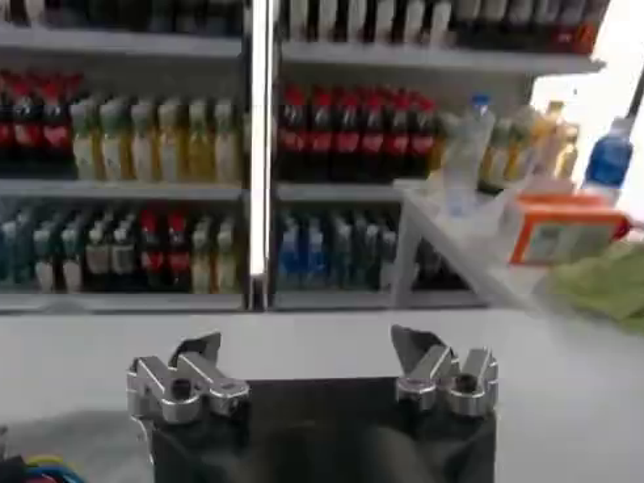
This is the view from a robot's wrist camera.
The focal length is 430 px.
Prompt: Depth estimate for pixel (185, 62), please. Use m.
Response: Close to 1.012 m.

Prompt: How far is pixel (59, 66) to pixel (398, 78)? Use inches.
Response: Estimated: 32.2 in.

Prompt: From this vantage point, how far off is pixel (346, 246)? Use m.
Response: Around 1.065 m.

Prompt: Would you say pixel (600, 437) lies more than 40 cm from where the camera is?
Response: no

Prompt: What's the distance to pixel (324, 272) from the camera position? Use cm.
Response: Pixel (324, 272) sits about 109.9 cm away.

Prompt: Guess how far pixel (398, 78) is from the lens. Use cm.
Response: Roughly 109.8 cm.

